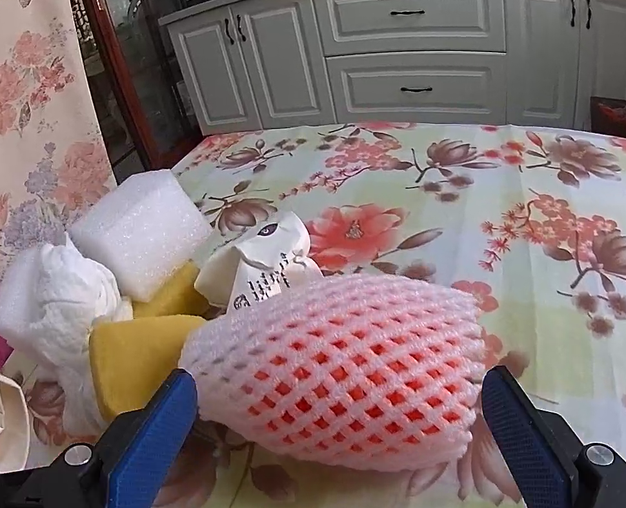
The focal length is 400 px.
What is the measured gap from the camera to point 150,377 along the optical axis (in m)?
0.157

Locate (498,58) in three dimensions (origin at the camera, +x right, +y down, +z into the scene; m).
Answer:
(0.685, -0.750, 1.256)

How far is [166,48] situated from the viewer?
192.1 centimetres

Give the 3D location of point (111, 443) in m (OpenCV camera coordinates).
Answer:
(-0.047, 0.043, 0.076)

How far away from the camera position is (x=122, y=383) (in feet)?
0.487

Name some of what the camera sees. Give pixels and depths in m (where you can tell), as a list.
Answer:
- pink foam fruit net (344, 366)
- white printed wrapper (266, 269): 0.202 m

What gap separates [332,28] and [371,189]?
1396mm

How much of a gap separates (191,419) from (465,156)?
12.14 inches

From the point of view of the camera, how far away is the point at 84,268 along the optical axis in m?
0.180

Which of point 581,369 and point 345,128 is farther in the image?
point 345,128

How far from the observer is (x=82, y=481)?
0.062 m

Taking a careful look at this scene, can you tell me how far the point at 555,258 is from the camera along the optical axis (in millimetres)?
216

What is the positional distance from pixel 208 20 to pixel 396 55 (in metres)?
0.866

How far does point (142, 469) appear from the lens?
0.076 metres

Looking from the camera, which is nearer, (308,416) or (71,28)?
(308,416)

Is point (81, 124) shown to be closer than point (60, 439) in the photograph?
No

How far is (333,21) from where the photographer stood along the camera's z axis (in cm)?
139.5

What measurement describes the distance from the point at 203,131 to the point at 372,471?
2.094 meters
